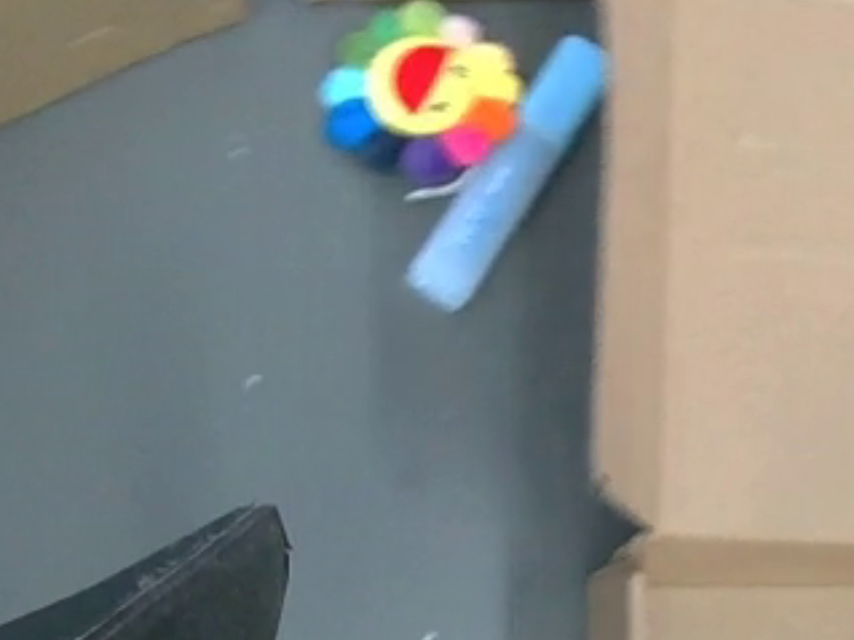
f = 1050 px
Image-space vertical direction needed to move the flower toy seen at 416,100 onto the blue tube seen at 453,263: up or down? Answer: down
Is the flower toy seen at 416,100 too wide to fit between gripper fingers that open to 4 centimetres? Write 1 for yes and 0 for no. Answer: 1
